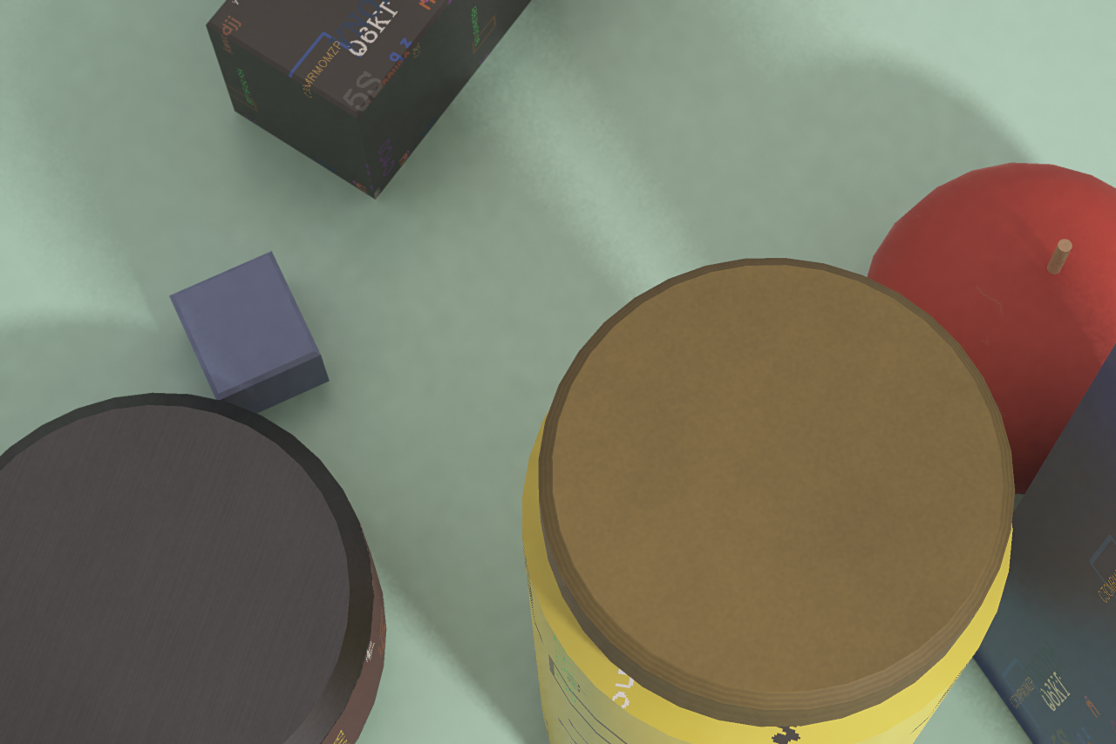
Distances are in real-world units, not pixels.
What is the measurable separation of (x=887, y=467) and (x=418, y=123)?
0.645 feet

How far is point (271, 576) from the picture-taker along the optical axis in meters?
0.41

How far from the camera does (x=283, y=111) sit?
1.514ft

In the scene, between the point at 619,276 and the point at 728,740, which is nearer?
the point at 728,740

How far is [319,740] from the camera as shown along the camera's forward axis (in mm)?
401

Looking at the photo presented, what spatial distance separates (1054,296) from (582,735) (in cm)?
12.1

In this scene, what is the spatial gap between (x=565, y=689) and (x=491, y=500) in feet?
0.37

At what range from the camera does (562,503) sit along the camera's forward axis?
29.9 cm

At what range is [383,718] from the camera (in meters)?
0.43

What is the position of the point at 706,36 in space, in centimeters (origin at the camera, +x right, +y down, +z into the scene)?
(3.3, -7.5, 48.7)

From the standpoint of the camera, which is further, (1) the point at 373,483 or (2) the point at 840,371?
(1) the point at 373,483

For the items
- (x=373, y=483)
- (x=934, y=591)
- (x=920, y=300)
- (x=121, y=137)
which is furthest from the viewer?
(x=121, y=137)

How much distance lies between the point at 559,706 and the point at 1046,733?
11.0 cm

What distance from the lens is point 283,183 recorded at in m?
0.48

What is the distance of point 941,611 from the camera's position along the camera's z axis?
0.962ft

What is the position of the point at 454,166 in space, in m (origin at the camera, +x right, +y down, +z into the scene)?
(-0.022, -0.045, 0.476)

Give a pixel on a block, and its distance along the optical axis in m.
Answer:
(250, 335), 0.445 m

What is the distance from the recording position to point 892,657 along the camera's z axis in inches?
11.46
